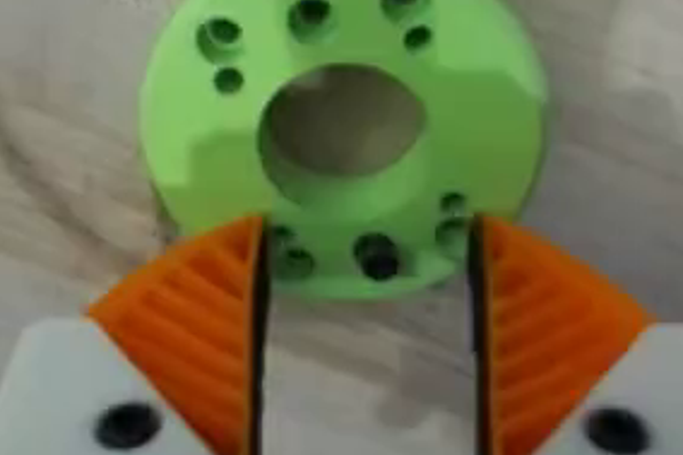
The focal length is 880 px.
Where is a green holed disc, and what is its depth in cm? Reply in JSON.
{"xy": [347, 15], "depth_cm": 17.5}
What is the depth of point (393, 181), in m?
0.205
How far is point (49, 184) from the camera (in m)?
0.219
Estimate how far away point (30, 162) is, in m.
0.216
